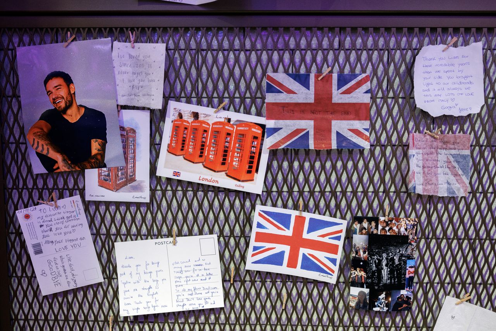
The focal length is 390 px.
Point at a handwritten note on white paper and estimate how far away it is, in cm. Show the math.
Location: (169, 275)
Endpoints: (118, 279), (219, 270)
Apparent size = sqrt((219 - 118)^2 + (279 - 270)^2) = 101 px
Real size: about 15.2 cm
Distance from the camera = focal length * real size / apparent size = 390 * 15.2 / 101 = 58.7 cm
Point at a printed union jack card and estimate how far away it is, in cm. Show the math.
Location: (318, 111)
Endpoints: (266, 110), (369, 111)
Apparent size = sqrt((369 - 266)^2 + (111 - 110)^2) = 103 px
Real size: about 14.9 cm
Distance from the camera = focal length * real size / apparent size = 390 * 14.9 / 103 = 56.4 cm
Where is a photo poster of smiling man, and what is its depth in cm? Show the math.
Location: (70, 106)
Endpoints: (60, 43), (79, 169)
Apparent size = sqrt((79 - 60)^2 + (169 - 43)^2) = 127 px
Real size: about 18.6 cm
Distance from the camera = focal length * real size / apparent size = 390 * 18.6 / 127 = 57.1 cm
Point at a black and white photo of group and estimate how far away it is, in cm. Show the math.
Location: (383, 263)
Endpoints: (380, 311), (386, 219)
Apparent size = sqrt((386 - 380)^2 + (311 - 219)^2) = 92 px
Real size: about 13.5 cm
Distance from the camera = focal length * real size / apparent size = 390 * 13.5 / 92 = 57.2 cm
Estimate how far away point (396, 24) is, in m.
0.558
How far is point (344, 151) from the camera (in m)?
0.575
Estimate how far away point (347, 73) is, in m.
0.564
